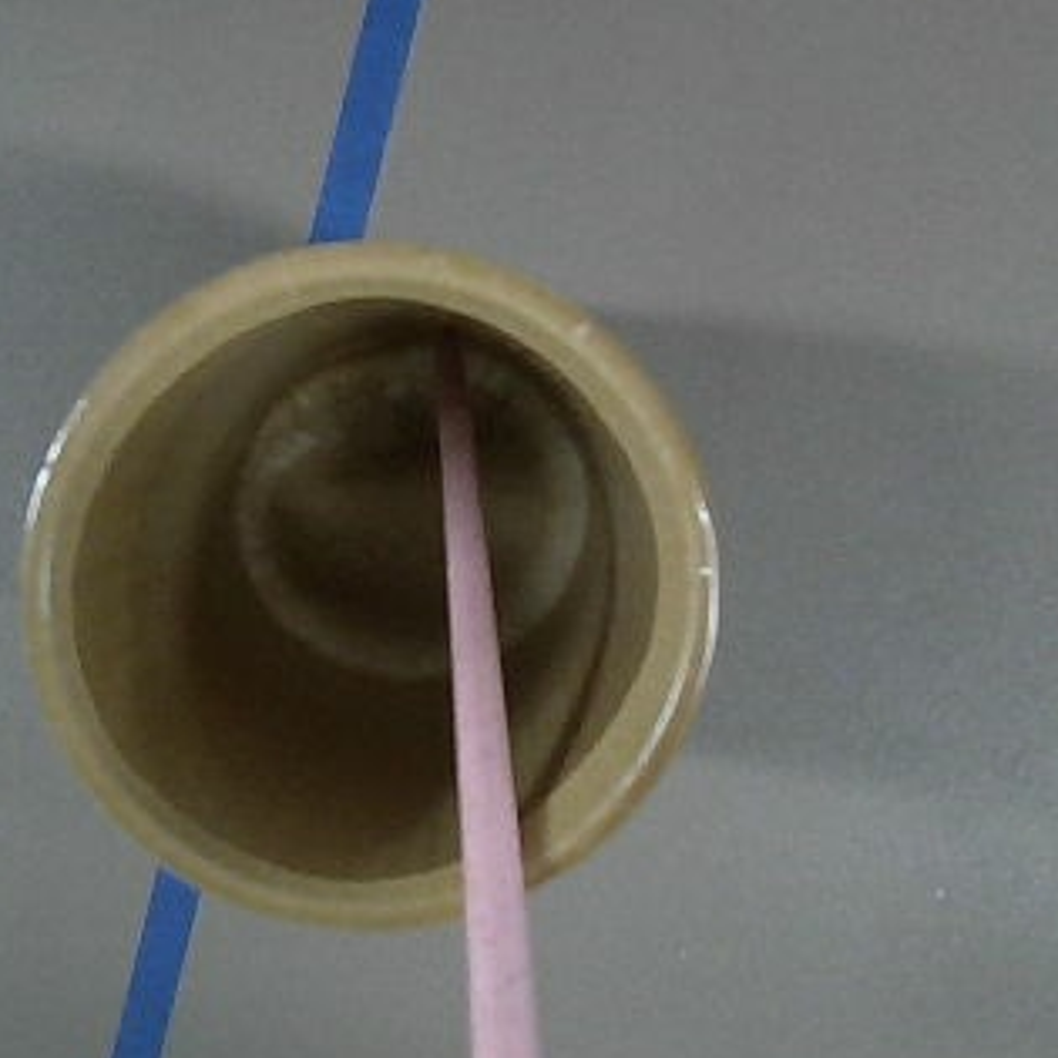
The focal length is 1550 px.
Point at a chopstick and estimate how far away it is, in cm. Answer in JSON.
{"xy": [498, 975], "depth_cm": 15.8}
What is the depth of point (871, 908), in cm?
31.1
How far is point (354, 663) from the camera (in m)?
0.273
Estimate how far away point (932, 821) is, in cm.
30.7
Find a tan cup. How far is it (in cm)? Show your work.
Position in the image: (95, 743)
Endpoints: (27, 623), (712, 552)
Apparent size = √((712 - 27)² + (623 - 552)²) = 689 px
Physical size ≈ 8.1 cm
Depth = focal length × physical size / apparent size = 1550 × 8.1 / 689 = 18.2 cm
